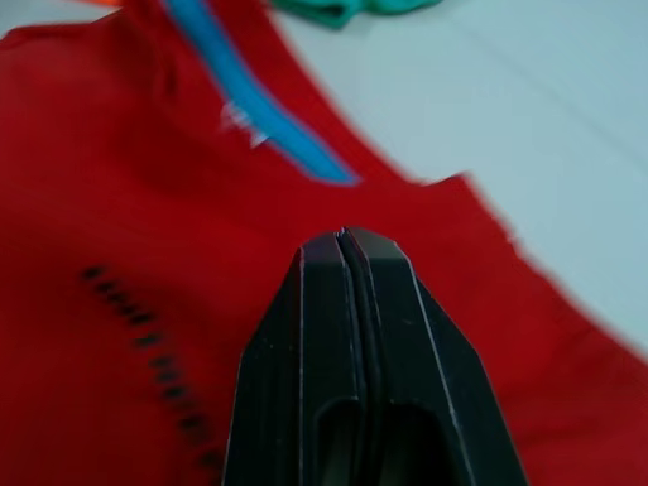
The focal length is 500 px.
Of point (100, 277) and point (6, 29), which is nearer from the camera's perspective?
point (100, 277)

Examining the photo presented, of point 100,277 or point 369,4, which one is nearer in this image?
point 100,277

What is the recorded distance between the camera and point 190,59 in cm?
17.6

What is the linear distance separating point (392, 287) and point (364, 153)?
0.127 metres

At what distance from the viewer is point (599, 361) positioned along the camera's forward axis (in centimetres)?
12.8

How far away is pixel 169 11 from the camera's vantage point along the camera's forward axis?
0.573 ft

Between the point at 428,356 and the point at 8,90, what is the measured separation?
0.569 feet

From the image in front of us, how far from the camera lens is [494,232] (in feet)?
0.556

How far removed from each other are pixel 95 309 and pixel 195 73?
0.094 meters

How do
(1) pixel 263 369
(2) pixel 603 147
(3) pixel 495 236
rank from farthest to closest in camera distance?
(2) pixel 603 147
(3) pixel 495 236
(1) pixel 263 369

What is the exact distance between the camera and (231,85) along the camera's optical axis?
18.0cm

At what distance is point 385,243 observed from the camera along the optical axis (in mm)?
81

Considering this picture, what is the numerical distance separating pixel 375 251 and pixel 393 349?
0.063ft

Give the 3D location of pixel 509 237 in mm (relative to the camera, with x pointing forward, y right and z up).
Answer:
(169, 63, 2)

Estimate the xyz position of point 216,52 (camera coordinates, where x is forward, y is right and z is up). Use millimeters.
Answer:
(181, -40, 71)

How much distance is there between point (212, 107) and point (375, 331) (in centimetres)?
13.2

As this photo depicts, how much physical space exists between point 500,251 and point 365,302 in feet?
0.355

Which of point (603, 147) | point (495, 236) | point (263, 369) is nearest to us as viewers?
point (263, 369)

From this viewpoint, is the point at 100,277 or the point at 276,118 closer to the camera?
the point at 100,277

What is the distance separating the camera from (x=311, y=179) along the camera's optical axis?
0.173 m

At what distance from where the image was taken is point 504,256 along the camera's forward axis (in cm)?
16.1

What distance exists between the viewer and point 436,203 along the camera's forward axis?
0.180m

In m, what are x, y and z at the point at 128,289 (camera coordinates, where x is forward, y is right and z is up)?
(0.125, -0.050, -0.012)
